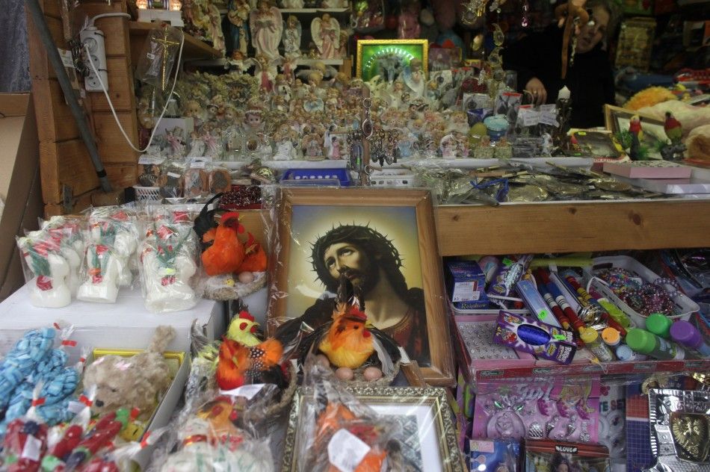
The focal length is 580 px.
Order the feathered chick toy @ (351, 336) and the toy package @ (538, 410) by distance to the camera: which is closest? Answer: feathered chick toy
Tell me the width of the feathered chick toy @ (351, 336) in the real world. I need it in centimetres. Answer: 11.2
